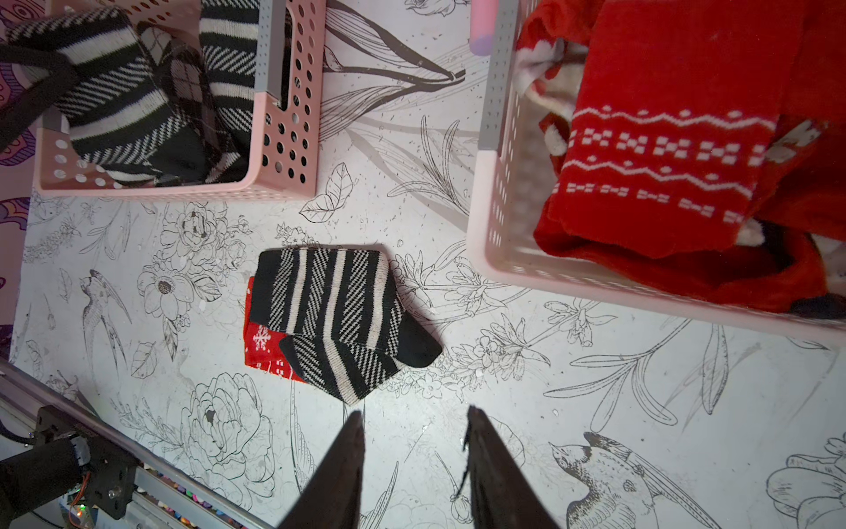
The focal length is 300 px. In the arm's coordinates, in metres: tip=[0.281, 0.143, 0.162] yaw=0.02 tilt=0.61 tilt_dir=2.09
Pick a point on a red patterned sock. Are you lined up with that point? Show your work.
Red patterned sock: pixel (688, 67)
Where the gripper would land if lowered straight down: (478, 339)
Gap right in the image ≈ 0.107 m
Gap up in the image ≈ 0.134 m
Image right, in the arm's axes = (cos(yaw), sin(yaw)) = (cos(0.02), sin(0.02)) = (1.000, 0.020)
Image up, in the arm's axes = (-sin(yaw), cos(yaw)) = (-0.020, 1.000)
Move = gap right × image right + gap up × image up = 0.107 × (1.000, 0.020) + 0.134 × (-0.020, 1.000) = (0.104, 0.136) m
Goal = tip + move = (0.281, 0.143) + (0.104, 0.136) = (0.385, 0.279) m
Length of the move = √(0.104² + 0.136²) = 0.171 m
Lined up (within 0.02 m)? 0.171 ≥ 0.02, so no
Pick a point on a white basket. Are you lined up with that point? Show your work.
White basket: pixel (515, 201)
Where the gripper would land if lowered straight down: (478, 339)
Gap right in the image ≈ 0.031 m
Gap up in the image ≈ 0.101 m
Image right, in the arm's axes = (cos(yaw), sin(yaw)) = (cos(0.02), sin(0.02)) = (1.000, 0.020)
Image up, in the arm's axes = (-sin(yaw), cos(yaw)) = (-0.020, 1.000)
Move = gap right × image right + gap up × image up = 0.031 × (1.000, 0.020) + 0.101 × (-0.020, 1.000) = (0.029, 0.102) m
Goal = tip + move = (0.281, 0.143) + (0.029, 0.102) = (0.310, 0.245) m
Length of the move = √(0.029² + 0.102²) = 0.106 m
Lined up (within 0.02 m)? 0.106 ≥ 0.02, so no
